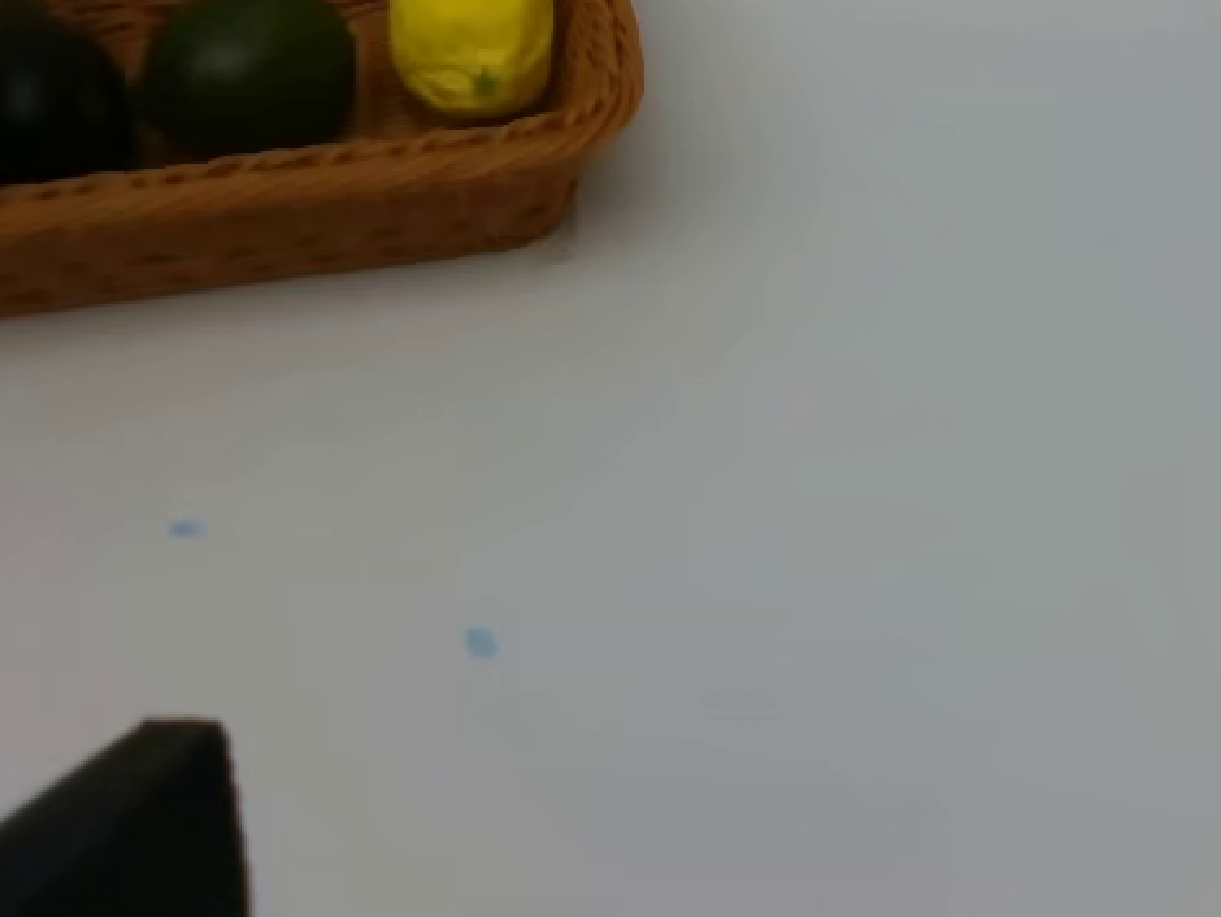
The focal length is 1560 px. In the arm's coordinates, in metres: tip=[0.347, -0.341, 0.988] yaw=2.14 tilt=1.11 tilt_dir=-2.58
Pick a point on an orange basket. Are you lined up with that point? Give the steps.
Orange basket: at (294, 209)
Spot straight below the gripper: below the picture
Gap right in the picture ≈ -0.159 m
Gap up in the picture ≈ 0.320 m
Picture right, in the arm's axes = (cos(yaw), sin(yaw)) = (cos(2.14), sin(2.14)) = (-0.539, 0.842)
Picture up, in the arm's axes = (-sin(yaw), cos(yaw)) = (-0.842, -0.539)
Move = gap right * picture right + gap up * picture up = -0.159 * (-0.539, 0.842) + 0.320 * (-0.842, -0.539) = (-0.184, -0.306) m
Target = tip + move = (0.347, -0.341) + (-0.184, -0.306) = (0.163, -0.647) m
Distance to move = sqrt((-0.184)^2 + (-0.306)^2) = 0.357 m
Lined up (within 0.02 m)? 0.357 >= 0.02, so no
